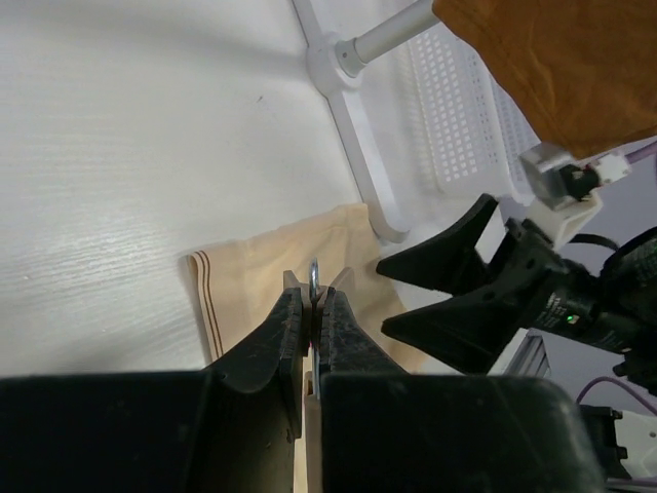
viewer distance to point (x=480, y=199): 36.4 cm
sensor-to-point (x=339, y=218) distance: 37.8 cm
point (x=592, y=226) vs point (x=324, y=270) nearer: Point (x=324, y=270)
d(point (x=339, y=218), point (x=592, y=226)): 58.8 cm
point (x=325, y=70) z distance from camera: 37.4 cm
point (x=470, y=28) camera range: 28.3 cm
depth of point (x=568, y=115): 29.4 cm
